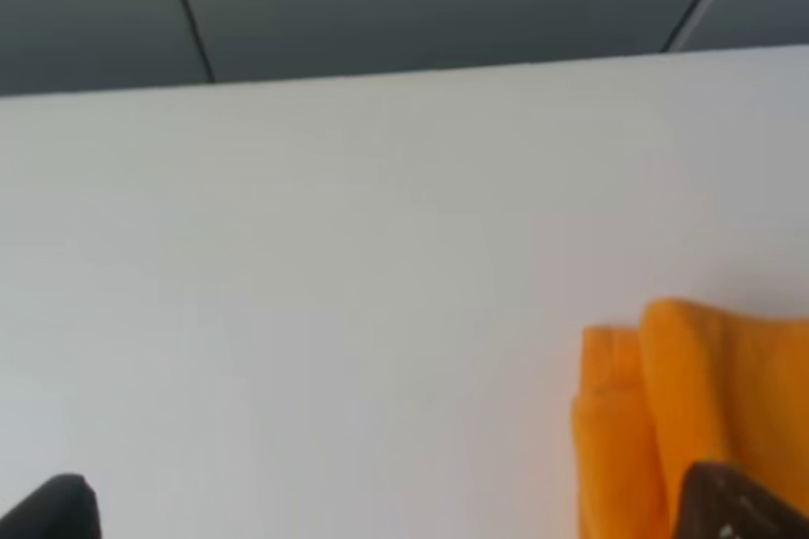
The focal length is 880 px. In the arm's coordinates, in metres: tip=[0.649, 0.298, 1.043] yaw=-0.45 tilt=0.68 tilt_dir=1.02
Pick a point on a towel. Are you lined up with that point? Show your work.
Towel: pixel (694, 414)
Going straight down, the gripper lands at: (310, 523)
Error right in the image ≈ 0.164 m
Error up in the image ≈ 0.044 m
Image right, in the arm's axes = (cos(yaw), sin(yaw)) = (cos(-0.45), sin(-0.45)) = (0.900, -0.435)
Image up, in the arm's axes = (-sin(yaw), cos(yaw)) = (0.435, 0.900)
Move = error right * image right + error up * image up = 0.164 * (0.900, -0.435) + 0.044 * (0.435, 0.900) = (0.167, -0.032) m
Target = tip + move = (0.649, 0.298) + (0.167, -0.032) = (0.816, 0.266) m
Distance to move = sqrt(0.167^2 + (-0.032)^2) = 0.170 m
Lined up (within 0.02 m)? 0.170 >= 0.02, so no
